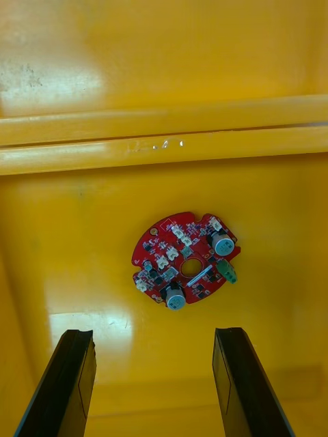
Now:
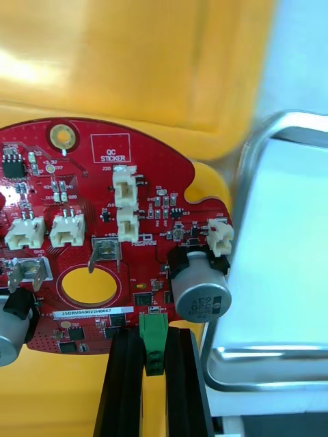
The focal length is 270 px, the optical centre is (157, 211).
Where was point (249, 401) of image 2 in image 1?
out of view
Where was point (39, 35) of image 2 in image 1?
[213, 39]
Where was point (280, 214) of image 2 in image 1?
out of view
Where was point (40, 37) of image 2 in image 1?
[213, 40]
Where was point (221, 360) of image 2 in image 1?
out of view
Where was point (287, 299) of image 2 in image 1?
out of view
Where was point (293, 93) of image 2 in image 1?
out of view
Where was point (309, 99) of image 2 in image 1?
out of view
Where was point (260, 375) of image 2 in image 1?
out of view
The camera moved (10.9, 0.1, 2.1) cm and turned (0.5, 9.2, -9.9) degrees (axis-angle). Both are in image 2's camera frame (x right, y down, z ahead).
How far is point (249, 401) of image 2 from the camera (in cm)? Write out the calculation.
In image 1: out of view, so can't triangulate
Estimated depth ≈ 30.7 cm
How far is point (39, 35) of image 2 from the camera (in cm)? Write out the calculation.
In image 1: (213, 39)
Lens distortion: too large to triangulate
Estimated depth ≈ 17.9 cm
